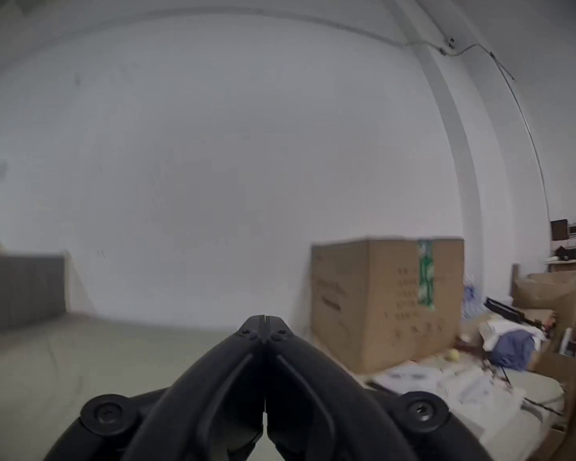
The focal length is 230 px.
Between the spot at (229, 58) and the spot at (426, 191), which is further from where the shot was taken?
Answer: the spot at (426, 191)
What distance separates the spot at (67, 239) from the camera in m?
Answer: approximately 0.94 metres
Need depth of the spot at (91, 113) from the camera. Measure in m.
Answer: approximately 1.05 metres
